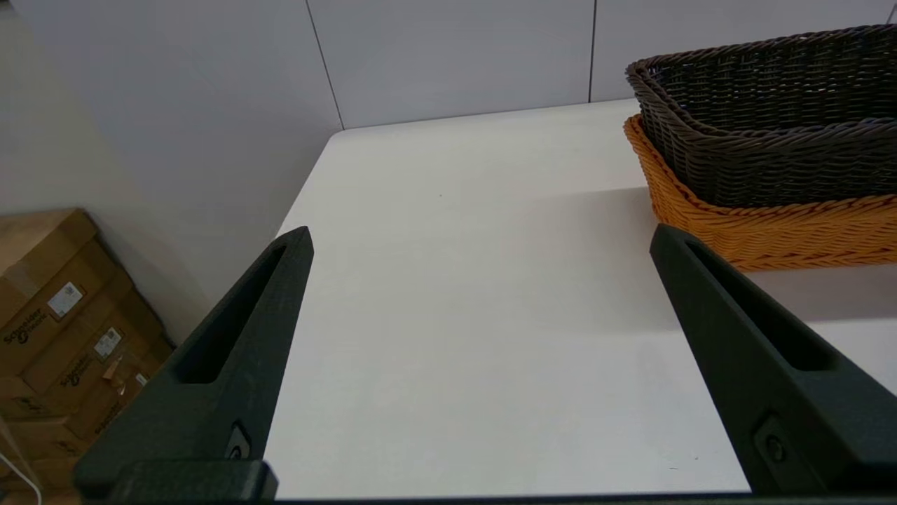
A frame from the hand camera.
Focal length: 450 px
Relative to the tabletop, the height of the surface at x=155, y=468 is 9.4 in.
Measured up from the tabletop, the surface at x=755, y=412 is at 8.5 in.
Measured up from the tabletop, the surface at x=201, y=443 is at 9.2 in.
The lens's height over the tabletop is 11.6 in.
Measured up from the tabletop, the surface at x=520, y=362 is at 0.0 in.
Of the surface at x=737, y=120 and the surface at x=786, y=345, the surface at x=737, y=120 is lower.
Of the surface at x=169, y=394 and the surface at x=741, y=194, the surface at x=741, y=194 is lower.
